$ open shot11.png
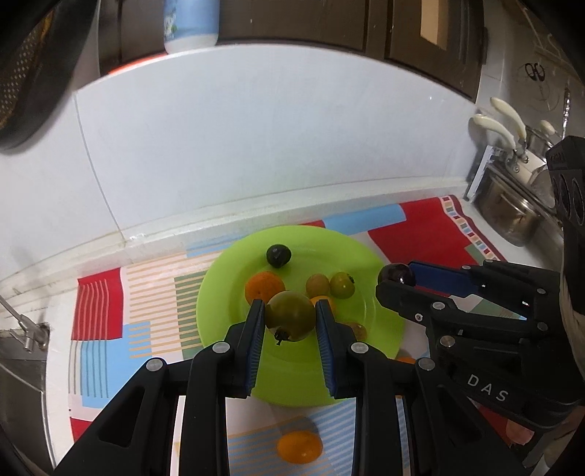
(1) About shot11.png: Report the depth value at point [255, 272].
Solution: 0.258m.
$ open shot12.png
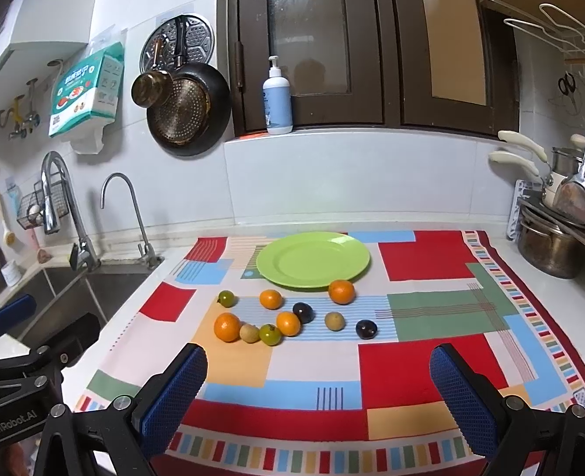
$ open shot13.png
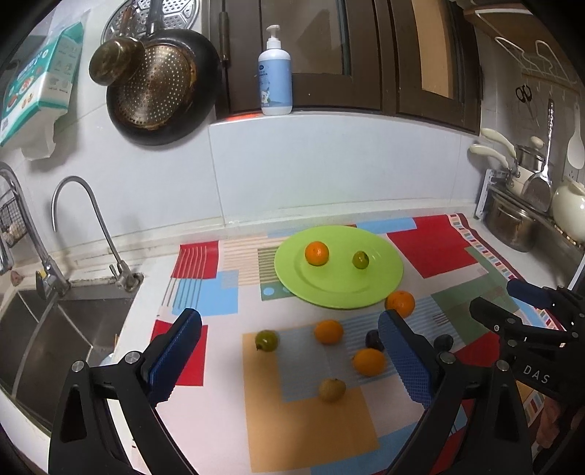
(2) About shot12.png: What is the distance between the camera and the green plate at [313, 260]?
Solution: 0.536m.
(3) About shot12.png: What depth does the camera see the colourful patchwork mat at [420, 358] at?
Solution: 0.286m.
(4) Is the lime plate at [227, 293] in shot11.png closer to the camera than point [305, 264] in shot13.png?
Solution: Yes.
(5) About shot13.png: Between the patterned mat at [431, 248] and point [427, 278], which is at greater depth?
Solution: The patterned mat at [431, 248].
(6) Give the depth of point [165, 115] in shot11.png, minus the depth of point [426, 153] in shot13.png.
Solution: -0.252m.
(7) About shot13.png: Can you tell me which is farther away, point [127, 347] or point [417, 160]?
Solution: Point [417, 160].
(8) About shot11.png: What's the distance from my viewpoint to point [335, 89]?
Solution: 0.209m.
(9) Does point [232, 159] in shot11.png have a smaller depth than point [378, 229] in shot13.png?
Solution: Yes.
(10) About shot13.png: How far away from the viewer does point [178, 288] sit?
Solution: 0.342m.
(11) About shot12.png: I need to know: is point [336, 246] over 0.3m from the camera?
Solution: Yes.
